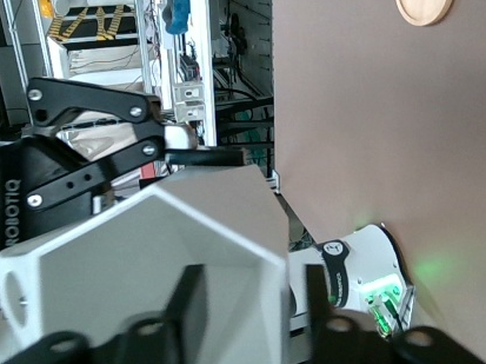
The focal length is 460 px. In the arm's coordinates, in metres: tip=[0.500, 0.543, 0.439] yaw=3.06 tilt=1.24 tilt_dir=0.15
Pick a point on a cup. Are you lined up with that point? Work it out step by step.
Cup: at (140, 272)
Going straight down, the gripper lands at: (253, 287)
Gap right in the picture ≈ -0.018 m
Gap up in the picture ≈ 0.004 m
Picture right, in the arm's axes = (cos(yaw), sin(yaw)) = (cos(3.06), sin(3.06)) = (-0.997, 0.082)
Picture up, in the arm's axes = (-sin(yaw), cos(yaw)) = (-0.082, -0.997)
Move = gap right · picture right + gap up · picture up = -0.018 · (-0.997, 0.082) + 0.004 · (-0.082, -0.997) = (0.018, -0.005) m
Goal = tip + move = (0.500, 0.543) + (0.018, -0.005) = (0.518, 0.538) m
Length of the move = √(0.018² + (-0.005)²) = 0.019 m
Lined up (within 0.02 m)? 0.019 < 0.02, so yes
